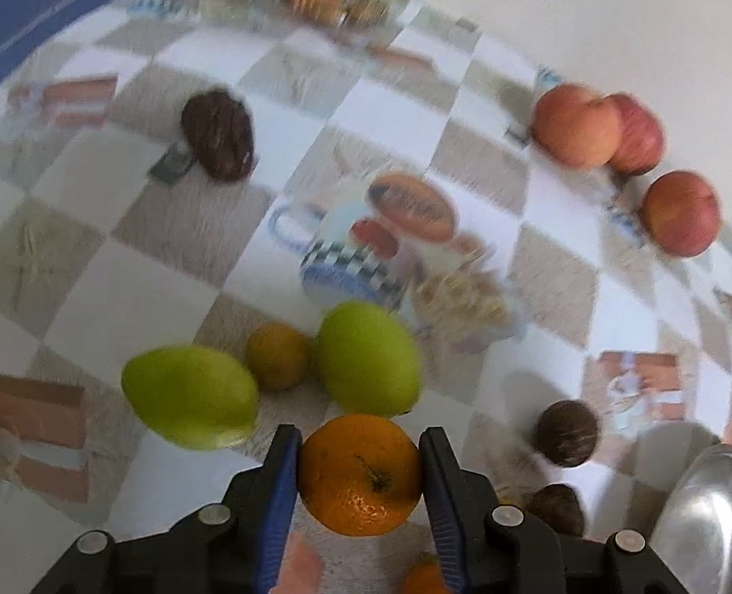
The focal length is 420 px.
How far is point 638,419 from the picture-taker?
22.6 cm

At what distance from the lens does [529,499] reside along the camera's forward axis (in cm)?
18.6

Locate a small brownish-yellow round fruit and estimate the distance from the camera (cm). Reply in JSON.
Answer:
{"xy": [276, 356], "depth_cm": 16.0}

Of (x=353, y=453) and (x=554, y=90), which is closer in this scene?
(x=353, y=453)

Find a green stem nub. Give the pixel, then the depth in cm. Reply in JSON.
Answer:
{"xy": [381, 482], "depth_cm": 10.4}

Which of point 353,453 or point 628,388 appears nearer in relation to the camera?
point 353,453

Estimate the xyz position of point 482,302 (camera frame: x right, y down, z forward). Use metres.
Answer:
(0.064, 0.002, 0.222)

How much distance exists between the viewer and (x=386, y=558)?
15.5cm

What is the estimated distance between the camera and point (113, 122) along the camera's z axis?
0.660 feet

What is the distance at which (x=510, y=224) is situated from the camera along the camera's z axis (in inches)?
9.72

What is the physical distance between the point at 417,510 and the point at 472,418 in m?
0.053

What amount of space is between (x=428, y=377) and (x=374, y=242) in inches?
2.93

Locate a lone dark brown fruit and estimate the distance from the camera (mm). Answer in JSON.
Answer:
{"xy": [217, 136], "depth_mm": 188}

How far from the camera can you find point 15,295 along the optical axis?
0.150 m

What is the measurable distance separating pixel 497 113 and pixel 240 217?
0.225m

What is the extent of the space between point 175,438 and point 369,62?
28.2 centimetres

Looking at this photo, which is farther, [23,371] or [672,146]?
[672,146]

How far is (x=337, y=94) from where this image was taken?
253 mm

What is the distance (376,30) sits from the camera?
0.312 metres

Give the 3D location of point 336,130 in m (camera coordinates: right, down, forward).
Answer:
(-0.017, -0.102, 0.239)
